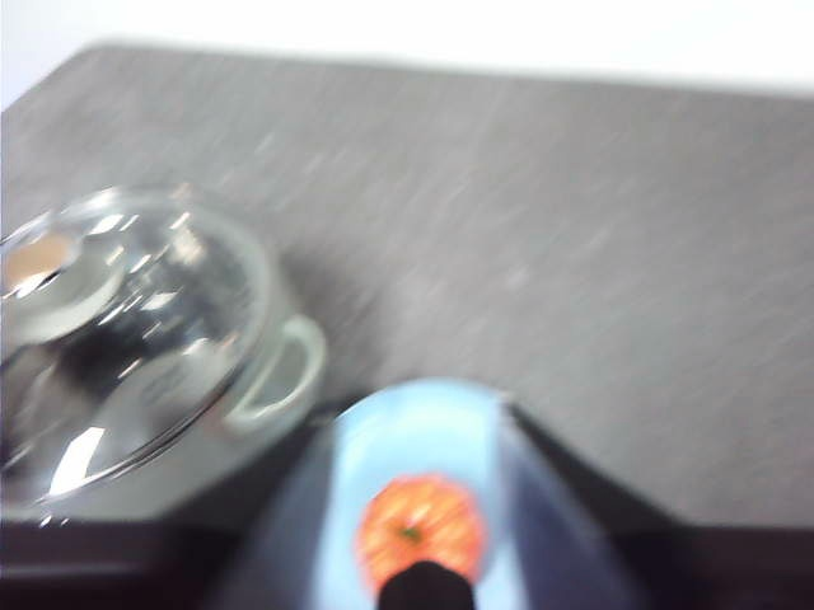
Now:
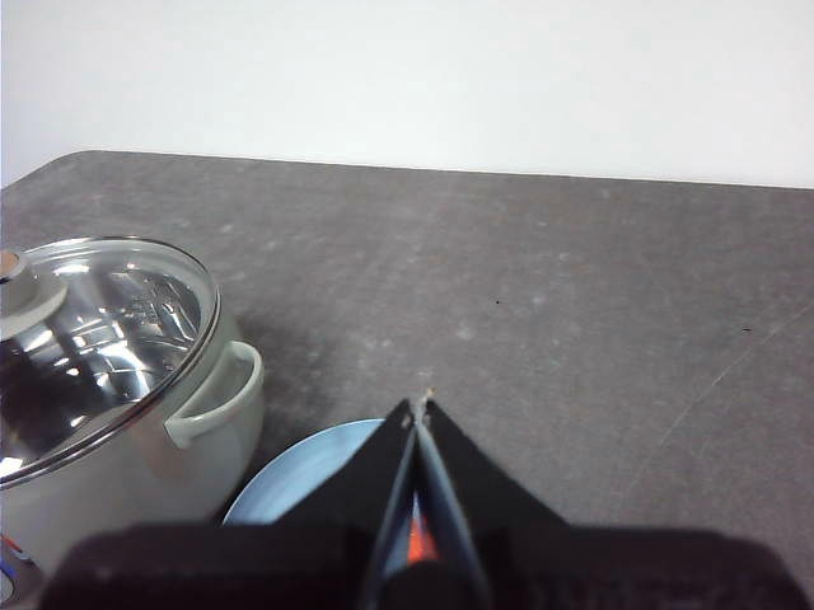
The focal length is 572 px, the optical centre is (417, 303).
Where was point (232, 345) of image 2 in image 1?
[290, 326]
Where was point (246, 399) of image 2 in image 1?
[309, 388]
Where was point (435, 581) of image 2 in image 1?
on the gripper
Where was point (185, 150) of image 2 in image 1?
[209, 44]
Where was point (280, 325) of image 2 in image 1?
[327, 265]
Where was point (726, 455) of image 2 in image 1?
[786, 426]
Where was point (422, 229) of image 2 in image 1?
[471, 149]
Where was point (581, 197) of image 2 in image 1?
[649, 110]
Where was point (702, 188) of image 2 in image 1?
[786, 100]
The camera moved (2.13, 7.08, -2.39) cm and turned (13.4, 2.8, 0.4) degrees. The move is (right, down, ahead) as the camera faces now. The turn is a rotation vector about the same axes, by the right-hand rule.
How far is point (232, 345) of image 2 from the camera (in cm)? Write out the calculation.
Same point in image 1: (290, 326)
Lens distortion: small
Without the rotation = (290, 326) rotated by (-13.4, -2.8, -0.4) degrees = (255, 466)
Disparity in y = 466 - 345 = 121 px
Pixels from centre = 466 - 303 = 163 px
Depth = (focal length * move down - pixels from centre * move ahead) / disparity = (572 * 7.08 - 163 * (-2.39)) / 121 = (4049.76 - (-389.57)) / 121 = 4439.33 / 121 = 36.7 cm
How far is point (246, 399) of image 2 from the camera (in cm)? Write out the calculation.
Same point in image 1: (309, 388)
Lens distortion: small
Without the rotation = (309, 388) rotated by (-13.4, -2.8, -0.4) degrees = (273, 535)
Disparity in y = 535 - 399 = 136 px
Pixels from centre = 535 - 303 = 232 px
Depth = (focal length * move down - pixels from centre * move ahead) / disparity = (572 * 7.08 - 232 * (-2.39)) / 136 = (4049.76 - (-554.48)) / 136 = 4604.24 / 136 = 33.9 cm
